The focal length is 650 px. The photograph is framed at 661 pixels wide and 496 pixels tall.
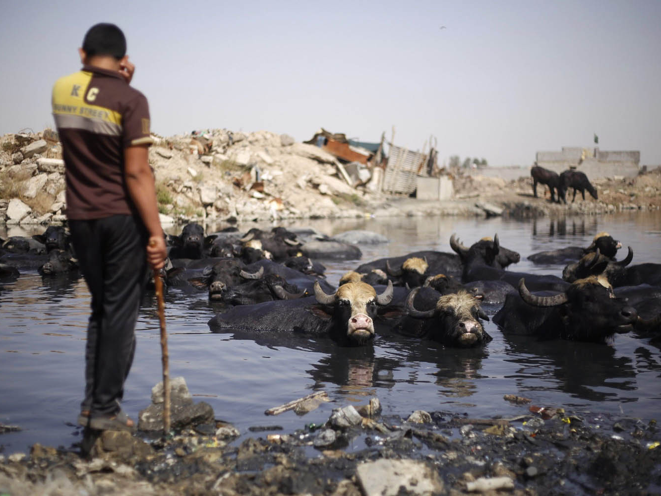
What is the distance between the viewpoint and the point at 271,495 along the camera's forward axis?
3.27 m

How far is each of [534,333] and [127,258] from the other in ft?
18.7

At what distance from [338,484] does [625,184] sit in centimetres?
5147

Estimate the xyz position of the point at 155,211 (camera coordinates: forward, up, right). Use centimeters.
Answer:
(353, 20, -95)

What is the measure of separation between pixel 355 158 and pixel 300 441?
39.7 metres

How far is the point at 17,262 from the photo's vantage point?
44.6 ft

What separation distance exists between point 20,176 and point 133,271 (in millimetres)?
27474

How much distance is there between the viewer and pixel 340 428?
13.9 feet

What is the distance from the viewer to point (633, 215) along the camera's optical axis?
3714 centimetres

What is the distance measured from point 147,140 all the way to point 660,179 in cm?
5409

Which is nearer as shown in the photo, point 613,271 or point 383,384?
point 383,384

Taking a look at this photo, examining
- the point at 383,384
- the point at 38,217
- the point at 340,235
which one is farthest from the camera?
the point at 38,217

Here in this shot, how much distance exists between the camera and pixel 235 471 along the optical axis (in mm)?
3534

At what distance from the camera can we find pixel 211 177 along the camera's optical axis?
36.5 meters

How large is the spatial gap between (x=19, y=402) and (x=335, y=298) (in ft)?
12.0

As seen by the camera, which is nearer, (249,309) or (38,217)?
(249,309)

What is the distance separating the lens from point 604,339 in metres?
7.28

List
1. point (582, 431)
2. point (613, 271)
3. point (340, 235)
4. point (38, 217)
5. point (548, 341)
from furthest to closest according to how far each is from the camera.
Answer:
point (38, 217) → point (340, 235) → point (613, 271) → point (548, 341) → point (582, 431)

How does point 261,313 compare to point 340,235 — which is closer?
point 261,313

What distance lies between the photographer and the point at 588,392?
545cm

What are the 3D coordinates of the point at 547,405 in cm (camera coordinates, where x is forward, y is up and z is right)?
(502, -122, 169)

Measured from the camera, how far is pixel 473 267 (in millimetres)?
11556

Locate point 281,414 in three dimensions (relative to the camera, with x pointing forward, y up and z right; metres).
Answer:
(4.65, -1.19, -0.35)
